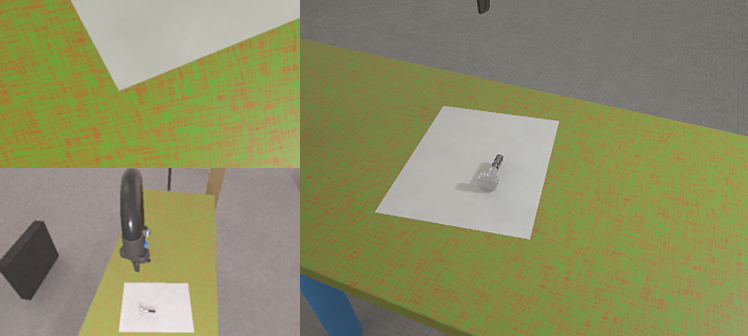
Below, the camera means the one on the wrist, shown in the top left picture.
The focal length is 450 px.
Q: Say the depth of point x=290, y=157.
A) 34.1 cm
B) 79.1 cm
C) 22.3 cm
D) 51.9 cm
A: D
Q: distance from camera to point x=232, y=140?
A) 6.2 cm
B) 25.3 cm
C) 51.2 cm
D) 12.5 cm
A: C
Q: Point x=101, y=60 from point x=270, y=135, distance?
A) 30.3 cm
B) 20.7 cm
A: B
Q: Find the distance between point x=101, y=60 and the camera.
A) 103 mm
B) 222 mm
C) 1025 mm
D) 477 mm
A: D
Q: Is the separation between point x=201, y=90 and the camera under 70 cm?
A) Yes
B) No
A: A
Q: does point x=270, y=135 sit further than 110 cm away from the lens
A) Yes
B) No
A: B
